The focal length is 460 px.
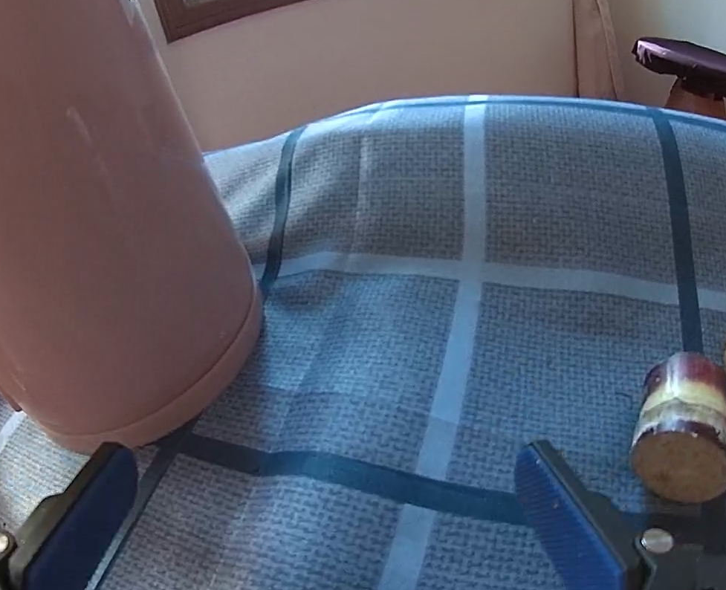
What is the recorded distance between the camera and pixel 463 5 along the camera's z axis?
1.22 metres

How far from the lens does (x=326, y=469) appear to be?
13.8 centimetres

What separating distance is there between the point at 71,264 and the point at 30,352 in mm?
39

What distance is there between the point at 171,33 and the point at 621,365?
90.8 centimetres

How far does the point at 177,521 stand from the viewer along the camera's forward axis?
13.6 cm

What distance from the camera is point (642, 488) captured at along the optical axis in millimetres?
120

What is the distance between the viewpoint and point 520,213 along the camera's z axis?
0.652ft

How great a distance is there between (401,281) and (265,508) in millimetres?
114

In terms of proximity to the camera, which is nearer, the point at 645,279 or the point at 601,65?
the point at 645,279

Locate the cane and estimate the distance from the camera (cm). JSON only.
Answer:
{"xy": [685, 426], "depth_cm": 10.1}

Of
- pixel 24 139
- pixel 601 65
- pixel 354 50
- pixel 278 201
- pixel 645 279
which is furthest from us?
pixel 601 65

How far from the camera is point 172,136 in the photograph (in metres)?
0.15

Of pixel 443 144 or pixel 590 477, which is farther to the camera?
pixel 443 144

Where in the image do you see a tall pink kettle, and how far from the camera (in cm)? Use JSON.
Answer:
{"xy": [4, 165], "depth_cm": 10.0}

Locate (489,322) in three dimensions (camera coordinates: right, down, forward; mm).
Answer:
(52, 11, 182)

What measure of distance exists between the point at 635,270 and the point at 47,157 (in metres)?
0.23

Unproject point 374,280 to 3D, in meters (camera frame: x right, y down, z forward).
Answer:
(0.005, -0.007, 0.209)

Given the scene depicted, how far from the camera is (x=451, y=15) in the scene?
1.21 metres

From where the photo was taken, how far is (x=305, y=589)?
0.11 meters
